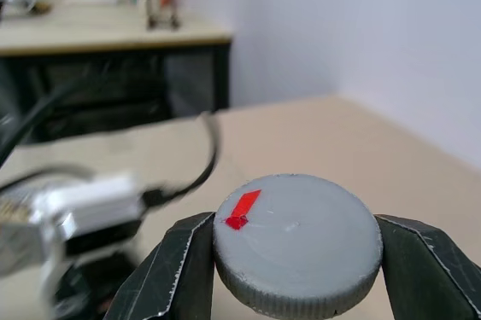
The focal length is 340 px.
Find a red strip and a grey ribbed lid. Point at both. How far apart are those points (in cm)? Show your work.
Red strip: pixel (236, 220), depth ≈ 9.7 cm
Grey ribbed lid: pixel (299, 240), depth ≈ 9.2 cm
Difference across the image ≈ 1.8 cm
Depth difference = 9.7 − 9.2 = 0.5 cm
Distance = √(difference across the image² + depth difference²) = √(1.8² + 0.5²) = 1.9 cm
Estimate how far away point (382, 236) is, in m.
0.096
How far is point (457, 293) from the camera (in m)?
0.062
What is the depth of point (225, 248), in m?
0.089
